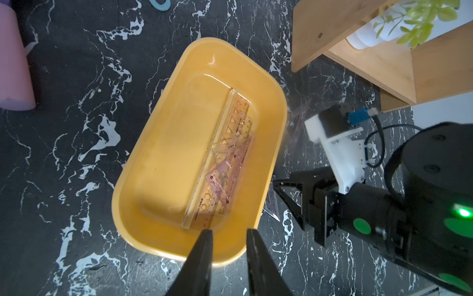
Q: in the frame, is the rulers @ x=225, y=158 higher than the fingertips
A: yes
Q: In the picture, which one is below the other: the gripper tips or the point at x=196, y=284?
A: the point at x=196, y=284
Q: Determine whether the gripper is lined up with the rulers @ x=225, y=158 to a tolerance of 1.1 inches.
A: no
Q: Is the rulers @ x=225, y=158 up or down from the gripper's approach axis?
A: down
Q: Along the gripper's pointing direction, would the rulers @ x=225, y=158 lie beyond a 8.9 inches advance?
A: no
